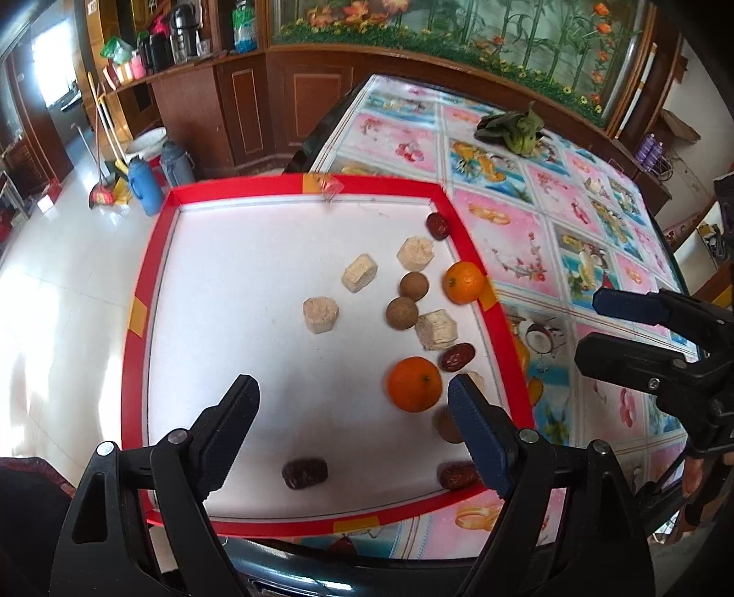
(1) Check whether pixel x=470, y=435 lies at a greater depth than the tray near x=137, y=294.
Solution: nope
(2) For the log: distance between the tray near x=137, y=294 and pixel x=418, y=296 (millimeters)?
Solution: Roughly 205 millimeters.
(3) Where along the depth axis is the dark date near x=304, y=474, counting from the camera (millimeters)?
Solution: Close to 138 millimeters.
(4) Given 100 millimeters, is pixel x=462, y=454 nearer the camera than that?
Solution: nope
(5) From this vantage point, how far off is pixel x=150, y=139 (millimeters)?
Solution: It's roughly 1142 millimeters from the lens.
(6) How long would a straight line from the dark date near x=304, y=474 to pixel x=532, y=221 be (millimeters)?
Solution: 358 millimeters or so.
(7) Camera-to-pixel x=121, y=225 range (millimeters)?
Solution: It's roughly 1242 millimeters from the lens.
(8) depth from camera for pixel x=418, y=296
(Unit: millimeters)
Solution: 202 millimeters or so.
